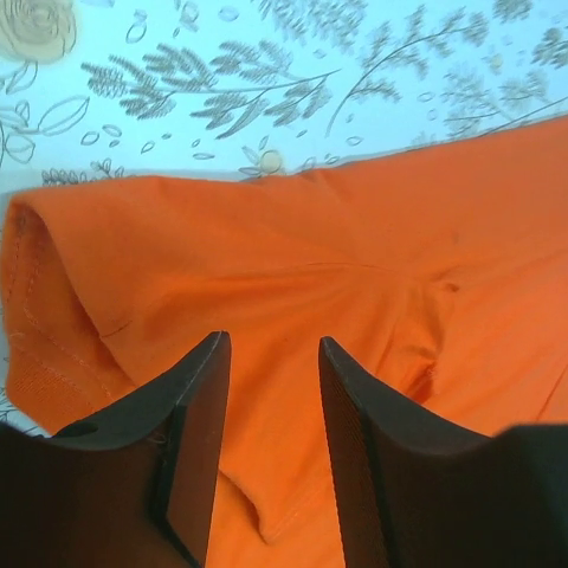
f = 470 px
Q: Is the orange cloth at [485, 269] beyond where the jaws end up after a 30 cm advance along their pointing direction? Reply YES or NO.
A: NO
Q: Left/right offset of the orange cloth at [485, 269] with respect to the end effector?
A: right by 5.8 in
